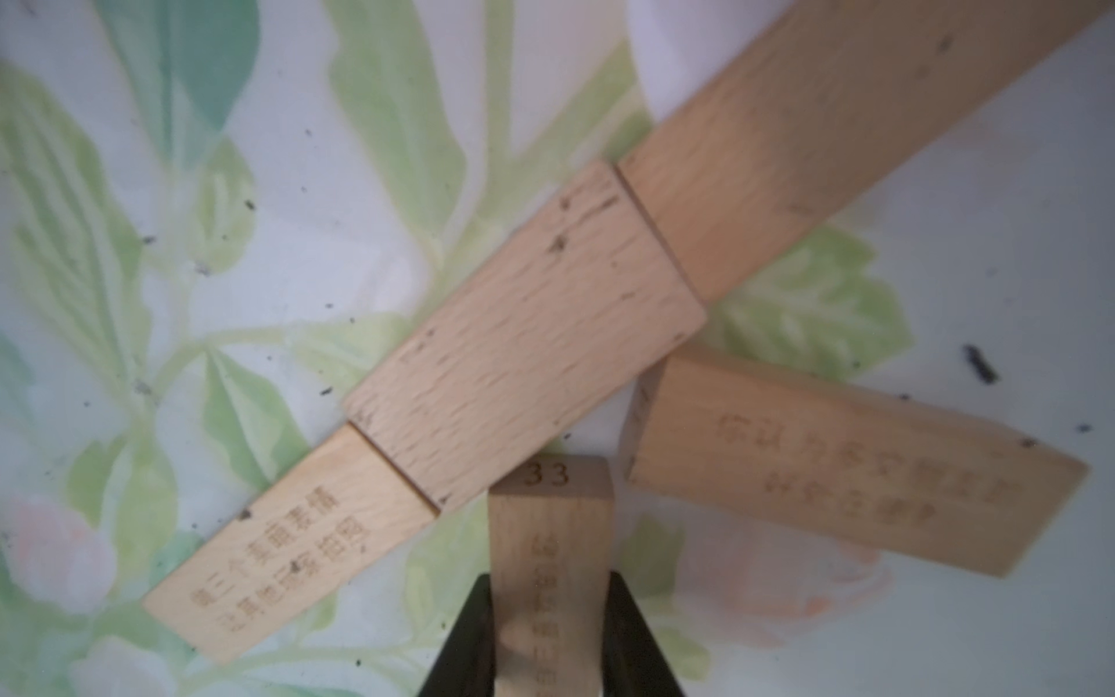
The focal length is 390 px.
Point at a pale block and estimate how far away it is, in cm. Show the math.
Location: (551, 504)
Edges: (491, 576), (609, 576)
Size in the image = 609 − 491 = 118 px
Real size ≈ 2.6 cm
Depth = focal length × real size ÷ size in the image = 390 × 2.6 ÷ 118 = 8.6 cm
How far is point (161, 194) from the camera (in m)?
0.078
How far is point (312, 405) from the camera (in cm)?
9.1
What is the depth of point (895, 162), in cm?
6.0
